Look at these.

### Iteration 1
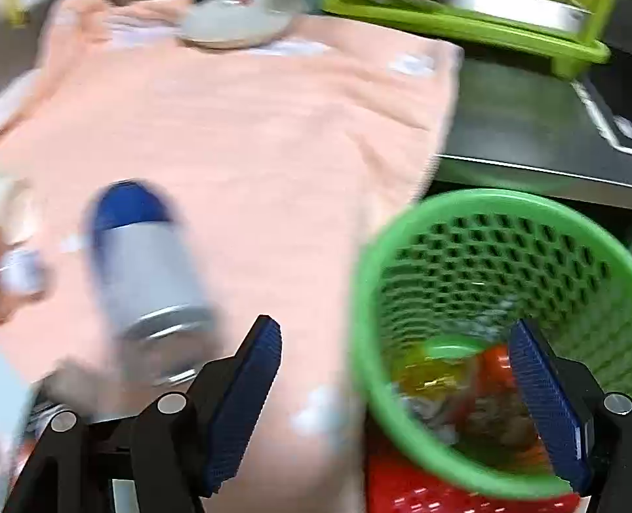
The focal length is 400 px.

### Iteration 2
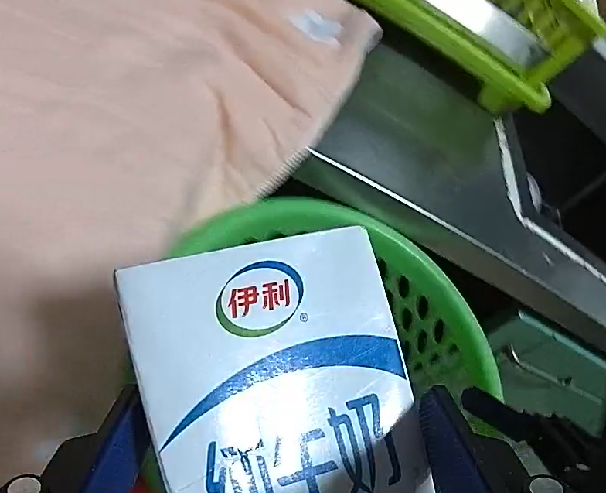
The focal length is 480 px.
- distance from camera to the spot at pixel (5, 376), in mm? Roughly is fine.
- Roughly 161mm.
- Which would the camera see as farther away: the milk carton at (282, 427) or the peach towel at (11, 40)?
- The peach towel.
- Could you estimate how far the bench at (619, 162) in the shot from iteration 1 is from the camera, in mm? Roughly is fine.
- Roughly 337mm.
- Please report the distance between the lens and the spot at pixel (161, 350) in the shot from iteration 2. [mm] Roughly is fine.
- Roughly 99mm.
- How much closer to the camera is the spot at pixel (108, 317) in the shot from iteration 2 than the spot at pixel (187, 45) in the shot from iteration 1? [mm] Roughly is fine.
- 280mm.
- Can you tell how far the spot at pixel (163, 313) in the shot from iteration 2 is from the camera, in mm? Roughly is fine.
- Roughly 101mm.
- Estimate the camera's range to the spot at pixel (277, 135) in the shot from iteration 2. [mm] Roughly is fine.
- Roughly 318mm.
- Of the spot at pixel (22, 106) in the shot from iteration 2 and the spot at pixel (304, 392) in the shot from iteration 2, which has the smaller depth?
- The spot at pixel (304, 392) in the shot from iteration 2.
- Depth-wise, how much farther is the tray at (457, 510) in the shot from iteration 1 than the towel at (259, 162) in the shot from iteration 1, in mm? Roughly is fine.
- Roughly 67mm.
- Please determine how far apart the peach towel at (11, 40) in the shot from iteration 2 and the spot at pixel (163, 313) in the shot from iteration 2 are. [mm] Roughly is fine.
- Roughly 262mm.
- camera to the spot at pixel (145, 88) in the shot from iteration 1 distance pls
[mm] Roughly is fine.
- Roughly 416mm.
